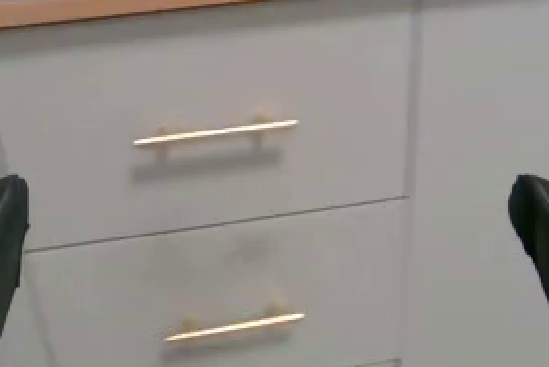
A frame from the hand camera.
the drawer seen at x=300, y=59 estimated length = 407 mm
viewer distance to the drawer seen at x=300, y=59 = 631 mm
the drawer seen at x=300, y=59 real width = 222 mm
